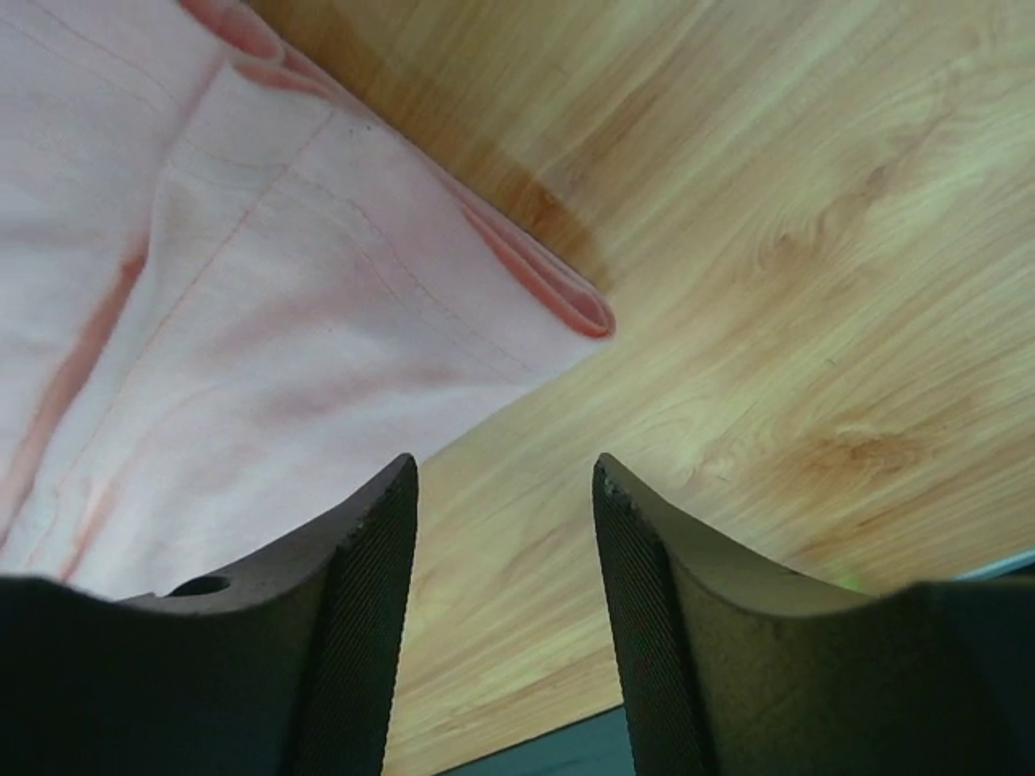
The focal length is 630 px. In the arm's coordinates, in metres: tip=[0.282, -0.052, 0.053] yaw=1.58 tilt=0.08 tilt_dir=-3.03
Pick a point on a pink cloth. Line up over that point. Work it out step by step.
Pink cloth: at (256, 303)
Going straight down, the gripper lands at: (507, 363)
Gap right in the image ≈ -0.055 m
Gap up in the image ≈ 0.036 m
Image right, in the arm's axes = (cos(yaw), sin(yaw)) = (cos(1.58), sin(1.58)) = (-0.009, 1.000)
Image up, in the arm's axes = (-sin(yaw), cos(yaw)) = (-1.000, -0.009)
Move = gap right · image right + gap up · image up = -0.055 · (-0.009, 1.000) + 0.036 · (-1.000, -0.009) = (-0.036, -0.055) m
New position = tip + move = (0.282, -0.052) + (-0.036, -0.055) = (0.246, -0.107) m
Length of the move = √((-0.036)² + (-0.055)²) = 0.066 m
Lined up to begin with (within 0.02 m)? 0.066 ≥ 0.02, so no
